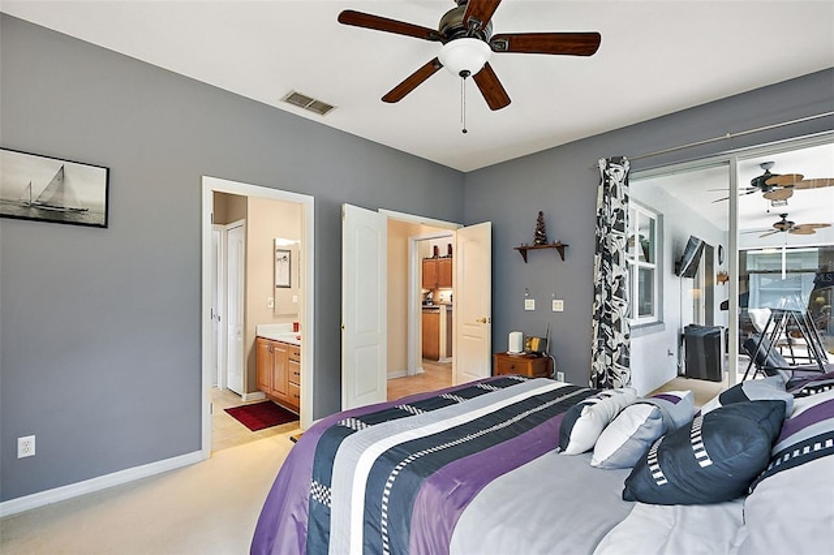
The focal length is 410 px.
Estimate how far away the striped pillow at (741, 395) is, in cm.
158.9
